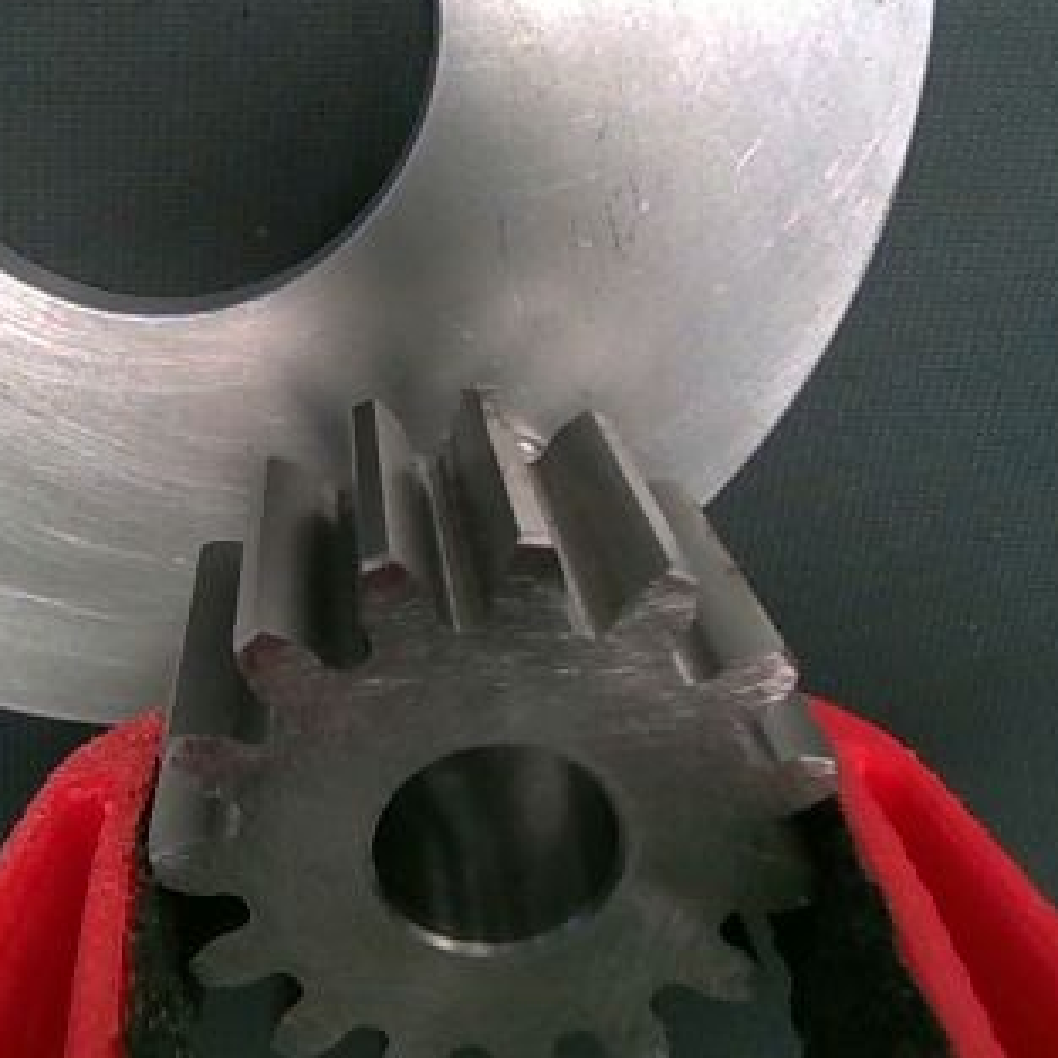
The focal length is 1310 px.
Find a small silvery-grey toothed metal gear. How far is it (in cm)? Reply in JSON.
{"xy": [491, 880], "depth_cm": 8.3}
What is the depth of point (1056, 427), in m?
0.13
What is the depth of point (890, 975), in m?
0.07
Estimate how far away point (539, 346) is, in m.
0.12
